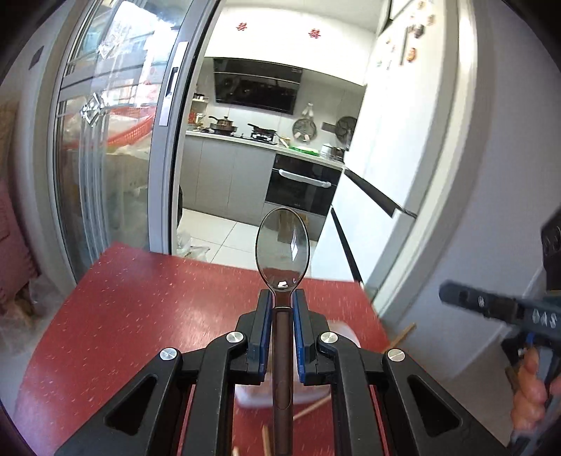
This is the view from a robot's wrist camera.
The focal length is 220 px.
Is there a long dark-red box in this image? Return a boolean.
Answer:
False
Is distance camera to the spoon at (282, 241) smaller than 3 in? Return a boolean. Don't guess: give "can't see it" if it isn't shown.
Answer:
False
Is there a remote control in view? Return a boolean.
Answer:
False
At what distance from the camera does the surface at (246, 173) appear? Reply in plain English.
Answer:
The z-distance from the camera to the surface at (246, 173) is 73 in.
